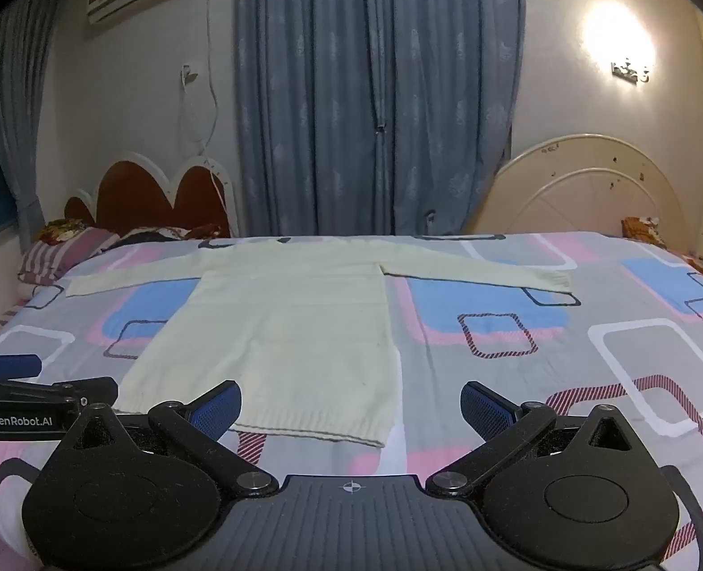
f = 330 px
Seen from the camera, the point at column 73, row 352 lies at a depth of 43.1 centimeters.
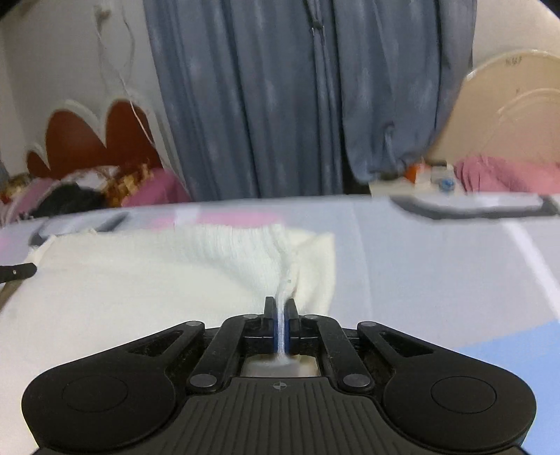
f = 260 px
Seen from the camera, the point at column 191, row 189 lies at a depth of 124.4 centimeters.
